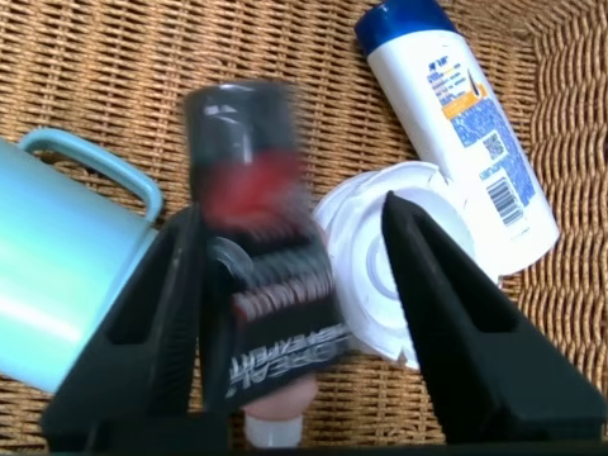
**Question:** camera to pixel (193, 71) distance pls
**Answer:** Roughly 22.0 centimetres.

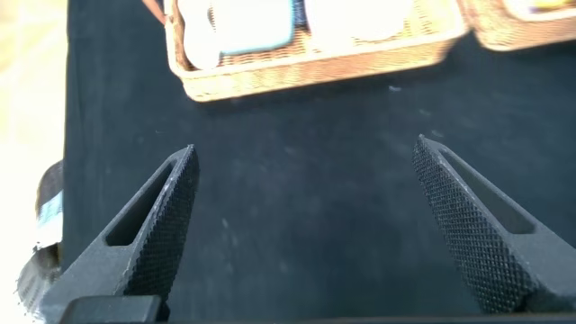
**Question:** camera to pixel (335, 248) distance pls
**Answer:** Roughly 37.6 centimetres.

